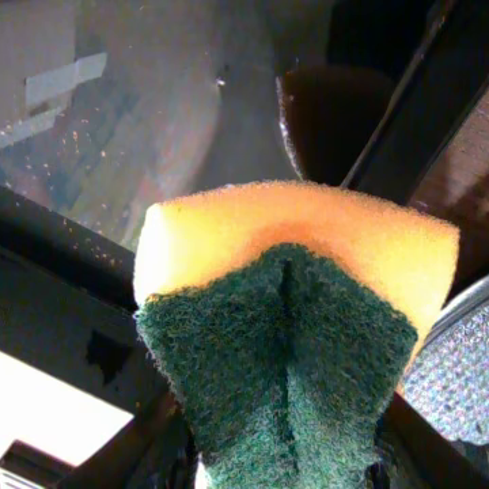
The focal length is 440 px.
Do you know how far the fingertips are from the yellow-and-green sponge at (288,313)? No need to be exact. roughly 4 cm
